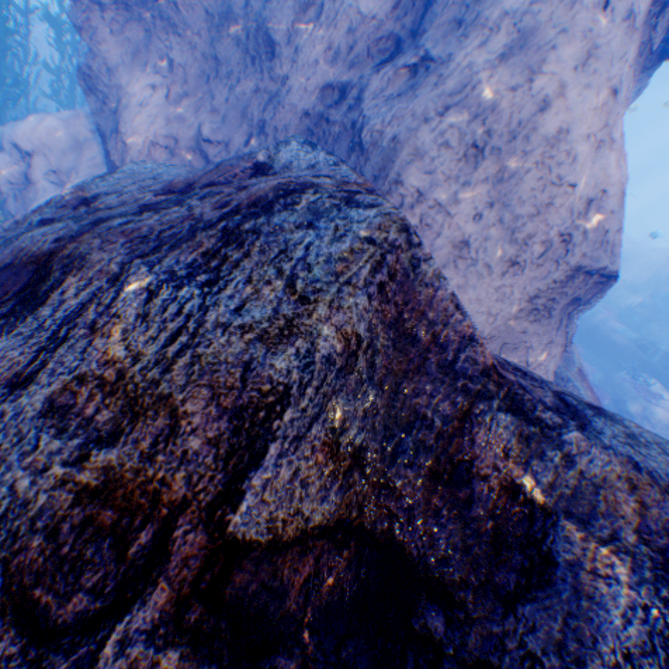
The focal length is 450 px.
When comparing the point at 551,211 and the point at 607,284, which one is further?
the point at 607,284

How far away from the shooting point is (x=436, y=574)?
6.50 feet

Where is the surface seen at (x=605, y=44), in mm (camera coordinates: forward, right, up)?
(5302, 3151, 3369)

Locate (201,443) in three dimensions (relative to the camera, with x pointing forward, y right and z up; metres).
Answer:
(1.72, -0.51, -0.42)

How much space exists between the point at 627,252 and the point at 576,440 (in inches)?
1074

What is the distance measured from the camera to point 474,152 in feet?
17.6

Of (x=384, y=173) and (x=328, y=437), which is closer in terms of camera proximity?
(x=328, y=437)

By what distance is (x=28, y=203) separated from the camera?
8939 millimetres

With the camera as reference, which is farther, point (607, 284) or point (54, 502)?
point (607, 284)

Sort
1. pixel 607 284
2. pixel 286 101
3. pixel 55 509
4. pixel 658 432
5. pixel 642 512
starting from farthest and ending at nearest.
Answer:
1. pixel 658 432
2. pixel 286 101
3. pixel 607 284
4. pixel 642 512
5. pixel 55 509

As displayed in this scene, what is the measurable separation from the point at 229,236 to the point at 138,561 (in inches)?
58.8

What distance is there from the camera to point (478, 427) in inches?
85.0

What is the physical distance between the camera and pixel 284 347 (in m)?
1.83

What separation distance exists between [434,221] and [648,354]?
15679 millimetres

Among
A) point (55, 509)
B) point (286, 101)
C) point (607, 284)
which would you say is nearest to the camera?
point (55, 509)

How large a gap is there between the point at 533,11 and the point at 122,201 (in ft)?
16.6

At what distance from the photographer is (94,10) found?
25.1ft

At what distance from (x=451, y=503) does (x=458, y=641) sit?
538 millimetres

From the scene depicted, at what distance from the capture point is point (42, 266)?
251 centimetres

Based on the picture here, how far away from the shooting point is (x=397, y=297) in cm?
226

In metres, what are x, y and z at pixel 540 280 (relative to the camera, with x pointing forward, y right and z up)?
(5.65, 2.58, 0.67)

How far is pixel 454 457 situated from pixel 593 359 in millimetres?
18438

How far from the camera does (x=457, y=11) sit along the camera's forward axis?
581 cm
